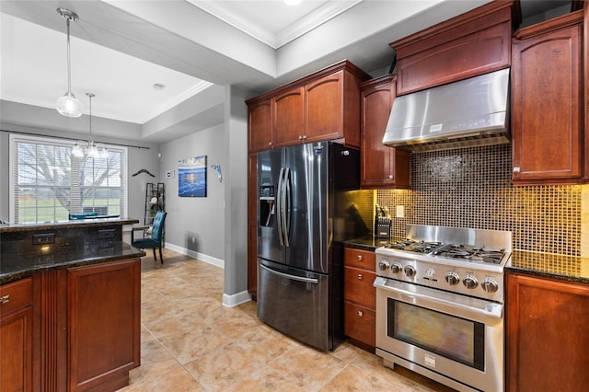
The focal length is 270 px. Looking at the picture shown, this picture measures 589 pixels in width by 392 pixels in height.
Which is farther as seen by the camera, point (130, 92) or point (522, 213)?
point (130, 92)

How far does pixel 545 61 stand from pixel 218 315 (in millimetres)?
3594

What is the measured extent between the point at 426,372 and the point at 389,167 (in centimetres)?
160

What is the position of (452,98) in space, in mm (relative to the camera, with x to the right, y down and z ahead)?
(1178, -731, 2029)

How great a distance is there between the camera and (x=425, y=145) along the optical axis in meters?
2.39

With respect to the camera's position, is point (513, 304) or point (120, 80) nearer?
point (513, 304)

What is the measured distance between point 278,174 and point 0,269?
1997 mm

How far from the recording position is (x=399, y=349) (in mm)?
2051

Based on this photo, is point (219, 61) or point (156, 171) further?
point (156, 171)

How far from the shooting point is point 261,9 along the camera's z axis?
8.34 ft

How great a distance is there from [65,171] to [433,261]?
275 inches

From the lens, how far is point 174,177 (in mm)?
6516

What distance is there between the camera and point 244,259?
3.46 meters

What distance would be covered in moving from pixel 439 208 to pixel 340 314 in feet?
4.34

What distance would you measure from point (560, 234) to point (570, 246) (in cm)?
9

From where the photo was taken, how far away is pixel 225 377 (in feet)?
6.72

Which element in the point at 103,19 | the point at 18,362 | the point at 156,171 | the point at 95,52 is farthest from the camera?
the point at 156,171

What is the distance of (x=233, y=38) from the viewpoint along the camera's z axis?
2658 millimetres

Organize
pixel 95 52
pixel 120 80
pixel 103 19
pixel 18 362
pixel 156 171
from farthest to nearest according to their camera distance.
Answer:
pixel 156 171 → pixel 120 80 → pixel 95 52 → pixel 103 19 → pixel 18 362

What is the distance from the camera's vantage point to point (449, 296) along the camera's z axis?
6.01ft

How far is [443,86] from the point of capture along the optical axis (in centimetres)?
212

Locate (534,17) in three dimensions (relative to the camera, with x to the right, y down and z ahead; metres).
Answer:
(1.84, -1.37, 2.09)

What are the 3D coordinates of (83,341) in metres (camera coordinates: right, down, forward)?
(-1.34, 0.92, 1.72)
